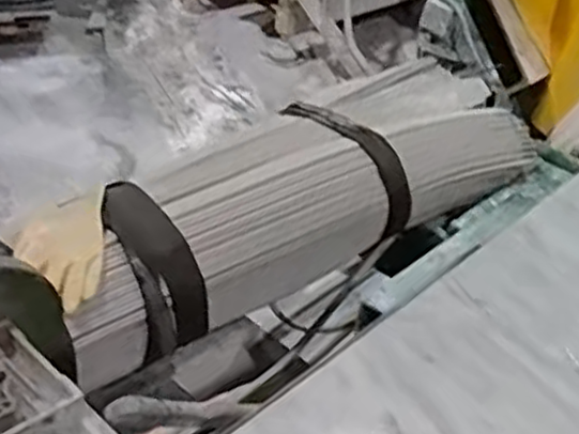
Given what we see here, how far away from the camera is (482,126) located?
127.4cm

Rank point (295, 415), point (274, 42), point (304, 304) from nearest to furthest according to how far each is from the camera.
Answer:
point (295, 415) → point (304, 304) → point (274, 42)

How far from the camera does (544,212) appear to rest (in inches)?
42.16

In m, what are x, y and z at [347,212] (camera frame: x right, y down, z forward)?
(0.086, -0.007, 1.136)

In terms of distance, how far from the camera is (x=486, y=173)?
1.244 metres

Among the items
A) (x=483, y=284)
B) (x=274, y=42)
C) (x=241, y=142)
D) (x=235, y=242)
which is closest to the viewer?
(x=483, y=284)

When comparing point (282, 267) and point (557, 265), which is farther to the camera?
point (282, 267)

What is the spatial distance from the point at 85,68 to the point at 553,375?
2.086 m

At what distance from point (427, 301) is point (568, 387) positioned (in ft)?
0.589

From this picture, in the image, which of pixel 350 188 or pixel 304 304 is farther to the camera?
pixel 304 304

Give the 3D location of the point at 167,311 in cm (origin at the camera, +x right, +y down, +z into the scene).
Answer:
(-15.9, 12.4, 101.3)

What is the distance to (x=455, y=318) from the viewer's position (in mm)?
869

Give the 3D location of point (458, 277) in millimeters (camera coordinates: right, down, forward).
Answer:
(208, 74, 937)

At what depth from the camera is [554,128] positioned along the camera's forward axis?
1.458 metres

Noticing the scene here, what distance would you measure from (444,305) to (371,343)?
11.4 cm

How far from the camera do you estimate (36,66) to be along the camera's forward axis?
8.206 ft

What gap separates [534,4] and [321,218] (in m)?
0.648

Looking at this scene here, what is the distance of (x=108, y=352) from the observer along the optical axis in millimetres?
966

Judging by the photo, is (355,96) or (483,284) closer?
(483,284)

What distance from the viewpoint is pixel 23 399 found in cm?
65.7

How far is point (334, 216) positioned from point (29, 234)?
0.421 meters

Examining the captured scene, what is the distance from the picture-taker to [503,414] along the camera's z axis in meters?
0.775

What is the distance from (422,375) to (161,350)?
0.403m
